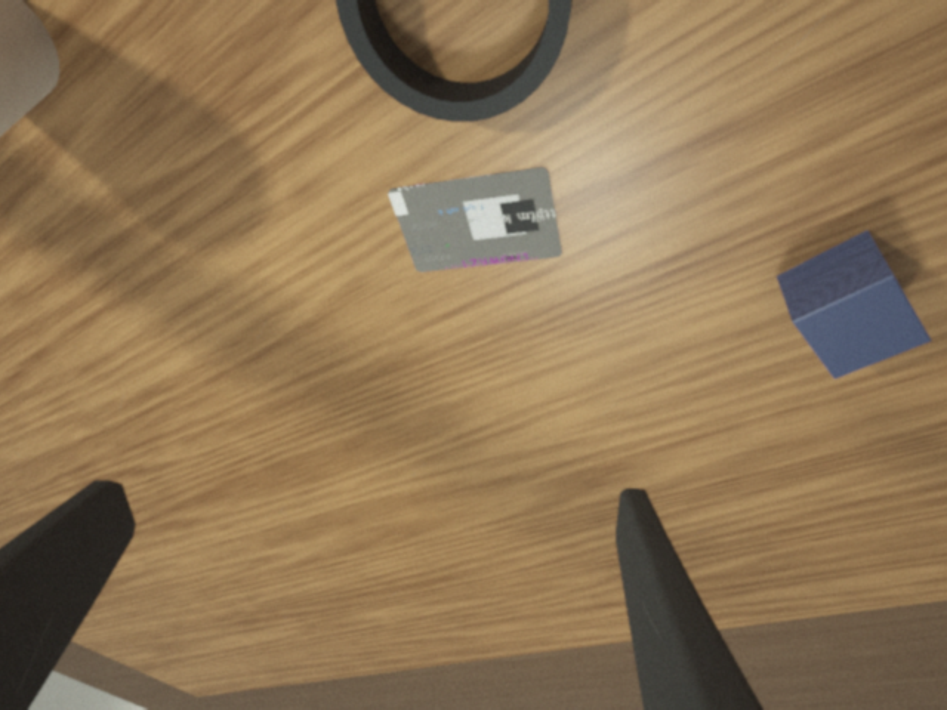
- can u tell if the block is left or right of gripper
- I'm going with right.
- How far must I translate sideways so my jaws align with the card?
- 0.5 in right.
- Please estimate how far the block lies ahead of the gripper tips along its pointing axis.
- 6.9 in or so.
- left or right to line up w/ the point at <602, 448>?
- The answer is right.
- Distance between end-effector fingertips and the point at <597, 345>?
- Roughly 10.7 in.
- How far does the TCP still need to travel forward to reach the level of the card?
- I'd say 8.9 in.
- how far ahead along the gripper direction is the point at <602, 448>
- 10.8 in ahead.
